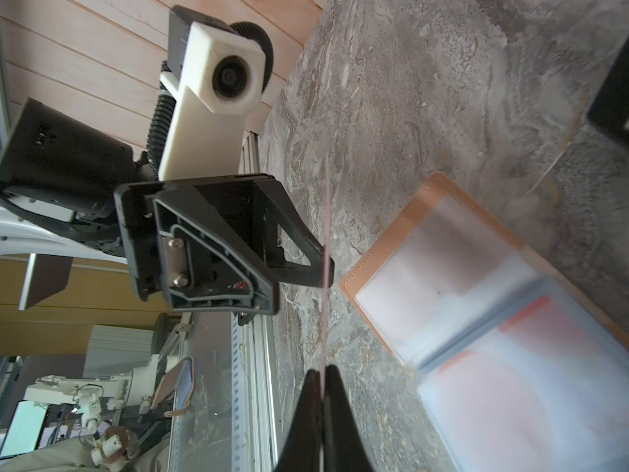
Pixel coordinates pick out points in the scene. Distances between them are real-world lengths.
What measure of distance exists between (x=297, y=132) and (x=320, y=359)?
311 mm

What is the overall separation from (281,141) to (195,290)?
367 millimetres

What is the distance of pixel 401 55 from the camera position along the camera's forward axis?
0.819 feet

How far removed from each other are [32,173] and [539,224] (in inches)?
11.45

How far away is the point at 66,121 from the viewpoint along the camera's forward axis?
169mm

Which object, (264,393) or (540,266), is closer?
(540,266)

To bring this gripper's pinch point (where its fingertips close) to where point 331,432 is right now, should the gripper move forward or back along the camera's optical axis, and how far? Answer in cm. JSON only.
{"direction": "back", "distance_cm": 3.0}

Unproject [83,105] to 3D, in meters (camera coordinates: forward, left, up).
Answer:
(0.535, 0.466, 0.248)

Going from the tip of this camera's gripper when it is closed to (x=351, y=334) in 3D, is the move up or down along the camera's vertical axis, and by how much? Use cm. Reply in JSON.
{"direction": "down", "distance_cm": 3.3}

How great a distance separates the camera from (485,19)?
0.185m

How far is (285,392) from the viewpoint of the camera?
304mm

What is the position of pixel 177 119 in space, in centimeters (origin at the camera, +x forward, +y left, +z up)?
(14.0, 7.2, 5.8)

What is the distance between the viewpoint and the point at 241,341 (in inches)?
16.96

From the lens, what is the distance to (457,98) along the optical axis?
7.55 inches

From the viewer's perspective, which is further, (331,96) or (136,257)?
(331,96)

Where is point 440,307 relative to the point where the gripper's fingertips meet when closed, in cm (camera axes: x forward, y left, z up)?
(6.6, -7.7, 0.8)

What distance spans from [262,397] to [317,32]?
1.693 feet

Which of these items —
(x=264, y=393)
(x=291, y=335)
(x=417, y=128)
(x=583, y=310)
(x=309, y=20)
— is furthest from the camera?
(x=309, y=20)

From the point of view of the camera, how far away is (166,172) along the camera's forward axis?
15.7cm

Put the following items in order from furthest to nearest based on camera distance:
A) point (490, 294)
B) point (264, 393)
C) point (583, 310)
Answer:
point (264, 393)
point (490, 294)
point (583, 310)

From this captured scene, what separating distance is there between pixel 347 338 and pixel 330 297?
4.3 centimetres

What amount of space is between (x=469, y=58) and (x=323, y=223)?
0.625ft

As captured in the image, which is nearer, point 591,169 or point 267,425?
point 591,169

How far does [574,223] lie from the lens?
127mm

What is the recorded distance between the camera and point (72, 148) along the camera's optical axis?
17.0cm

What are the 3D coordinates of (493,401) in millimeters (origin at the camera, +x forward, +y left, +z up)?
(133, -91, -78)

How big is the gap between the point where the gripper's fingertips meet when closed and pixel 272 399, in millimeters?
272
